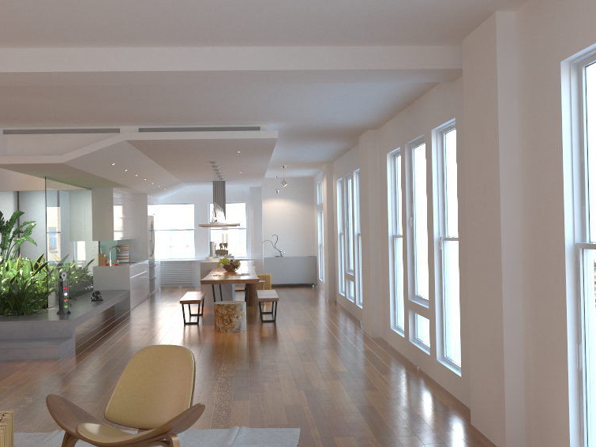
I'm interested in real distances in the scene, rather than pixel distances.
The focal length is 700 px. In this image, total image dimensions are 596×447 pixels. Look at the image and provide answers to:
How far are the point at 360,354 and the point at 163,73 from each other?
4155 mm

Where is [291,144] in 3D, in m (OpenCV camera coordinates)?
(-0.10, -1.19, 10.48)

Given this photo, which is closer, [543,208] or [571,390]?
[571,390]

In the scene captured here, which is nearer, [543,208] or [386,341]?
[543,208]

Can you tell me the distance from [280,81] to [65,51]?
1644 mm

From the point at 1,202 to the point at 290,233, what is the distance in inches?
277

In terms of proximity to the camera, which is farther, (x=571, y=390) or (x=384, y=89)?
(x=384, y=89)

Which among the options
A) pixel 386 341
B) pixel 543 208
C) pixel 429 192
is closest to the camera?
pixel 543 208

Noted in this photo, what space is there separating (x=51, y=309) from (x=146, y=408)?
20.2 feet

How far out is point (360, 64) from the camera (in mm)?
5226

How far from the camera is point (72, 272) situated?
37.4ft

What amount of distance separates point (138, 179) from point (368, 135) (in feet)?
16.1

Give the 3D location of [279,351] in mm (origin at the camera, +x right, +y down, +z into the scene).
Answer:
(-224, 1508, 8235)

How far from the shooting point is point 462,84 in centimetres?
557

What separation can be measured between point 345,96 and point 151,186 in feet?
27.1

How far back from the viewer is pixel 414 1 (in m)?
4.20

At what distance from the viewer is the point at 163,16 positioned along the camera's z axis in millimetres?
4370

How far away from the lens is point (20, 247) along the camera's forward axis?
44.1ft

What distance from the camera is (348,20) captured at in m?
4.57

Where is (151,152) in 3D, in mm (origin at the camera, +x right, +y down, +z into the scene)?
(-2001, -973, 9501)

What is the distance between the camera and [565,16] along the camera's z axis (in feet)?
12.4

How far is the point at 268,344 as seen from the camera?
344 inches

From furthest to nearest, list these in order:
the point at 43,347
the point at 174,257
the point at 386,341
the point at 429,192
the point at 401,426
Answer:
1. the point at 174,257
2. the point at 386,341
3. the point at 43,347
4. the point at 429,192
5. the point at 401,426
